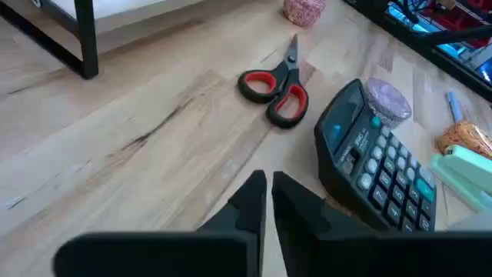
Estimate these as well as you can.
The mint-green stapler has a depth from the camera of 29.8cm.
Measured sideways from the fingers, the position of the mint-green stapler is 25.0cm right.
